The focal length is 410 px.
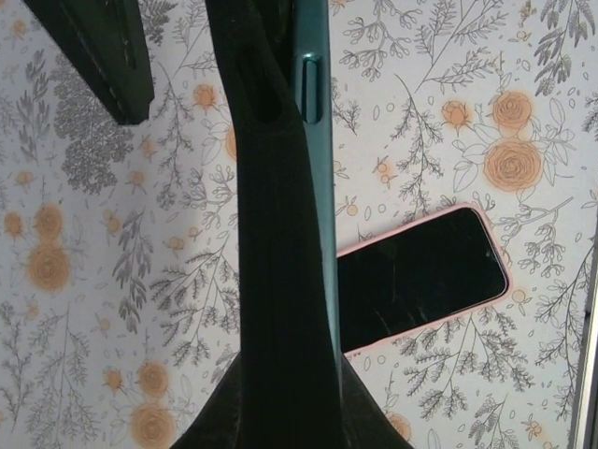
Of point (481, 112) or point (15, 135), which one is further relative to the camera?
point (15, 135)

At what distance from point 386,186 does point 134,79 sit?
241 mm

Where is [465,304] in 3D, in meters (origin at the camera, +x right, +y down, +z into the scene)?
(0.120, 0.057, 0.296)

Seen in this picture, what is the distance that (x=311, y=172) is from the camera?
0.063 meters

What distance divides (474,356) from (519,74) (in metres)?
0.212

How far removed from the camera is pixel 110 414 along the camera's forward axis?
0.349 metres

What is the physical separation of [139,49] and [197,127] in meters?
0.240

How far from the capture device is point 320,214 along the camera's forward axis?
2.41 inches

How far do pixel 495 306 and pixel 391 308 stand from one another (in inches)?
2.99

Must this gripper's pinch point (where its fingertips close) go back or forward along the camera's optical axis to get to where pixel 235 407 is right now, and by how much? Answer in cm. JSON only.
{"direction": "back", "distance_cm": 3.1}

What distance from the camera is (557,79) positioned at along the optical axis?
0.984ft

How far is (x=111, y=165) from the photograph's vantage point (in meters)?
0.354

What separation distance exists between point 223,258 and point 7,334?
0.227 metres

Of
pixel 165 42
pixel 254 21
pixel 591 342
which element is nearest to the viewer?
pixel 254 21

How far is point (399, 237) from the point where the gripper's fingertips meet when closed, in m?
0.223

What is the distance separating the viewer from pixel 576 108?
0.298 m

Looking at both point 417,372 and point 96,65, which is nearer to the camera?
point 96,65

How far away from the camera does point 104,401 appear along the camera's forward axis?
350 millimetres

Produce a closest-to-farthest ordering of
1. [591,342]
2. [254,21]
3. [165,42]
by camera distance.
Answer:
[254,21] < [591,342] < [165,42]

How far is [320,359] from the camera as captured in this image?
2.01 inches

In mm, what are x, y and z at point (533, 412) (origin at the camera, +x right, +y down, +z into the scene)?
(169, 136, 298)

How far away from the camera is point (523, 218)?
30.2 centimetres

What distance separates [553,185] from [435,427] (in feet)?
0.652

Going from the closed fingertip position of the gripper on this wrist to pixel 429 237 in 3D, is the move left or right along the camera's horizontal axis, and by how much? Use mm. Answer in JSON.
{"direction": "right", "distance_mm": 97}

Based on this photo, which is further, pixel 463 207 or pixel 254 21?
pixel 463 207

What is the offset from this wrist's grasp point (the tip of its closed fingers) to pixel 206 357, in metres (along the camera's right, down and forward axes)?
(-0.075, 0.077, 0.241)

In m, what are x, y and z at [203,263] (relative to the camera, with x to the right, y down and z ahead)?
(-0.081, 0.033, 0.338)
